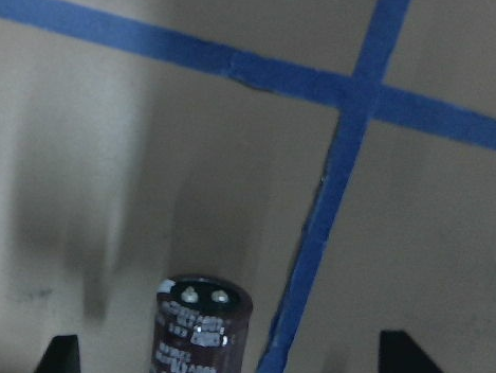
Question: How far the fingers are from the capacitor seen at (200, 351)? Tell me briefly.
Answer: 0.022 m, roughly.

